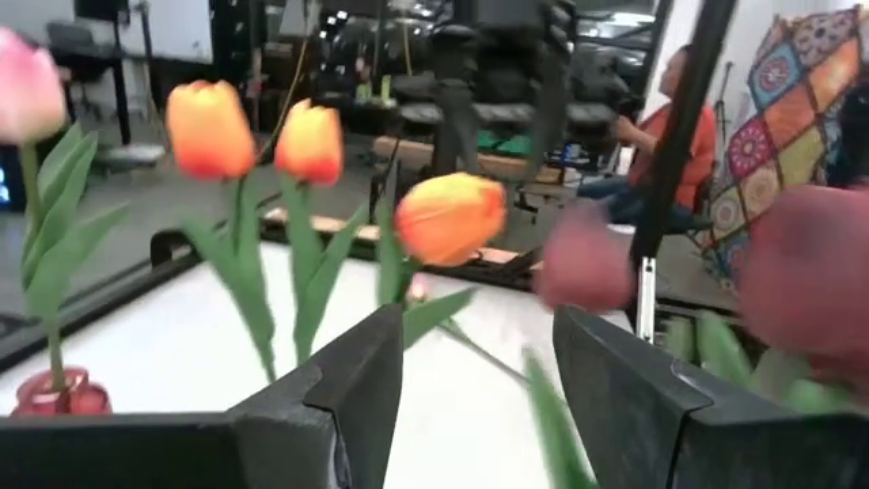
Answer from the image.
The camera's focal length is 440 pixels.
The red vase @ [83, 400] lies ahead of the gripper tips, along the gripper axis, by 14 cm.
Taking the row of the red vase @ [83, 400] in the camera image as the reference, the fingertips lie above it.
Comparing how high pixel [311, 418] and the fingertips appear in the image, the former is lower.
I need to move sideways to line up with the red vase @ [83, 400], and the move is 25 cm to the left.
